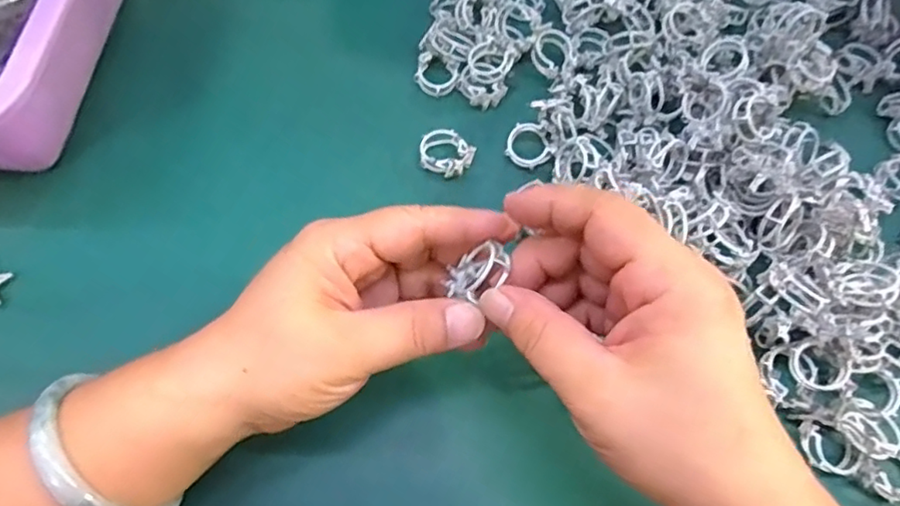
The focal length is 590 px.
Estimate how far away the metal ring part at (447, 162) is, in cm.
33.4
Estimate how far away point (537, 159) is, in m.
0.334
